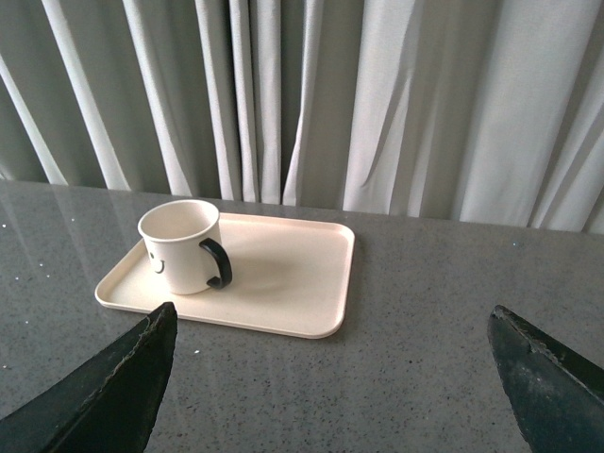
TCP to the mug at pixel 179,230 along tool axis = 348 mm
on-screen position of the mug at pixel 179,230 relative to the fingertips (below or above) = above
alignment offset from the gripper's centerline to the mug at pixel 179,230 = left by 169 mm, down by 176 mm
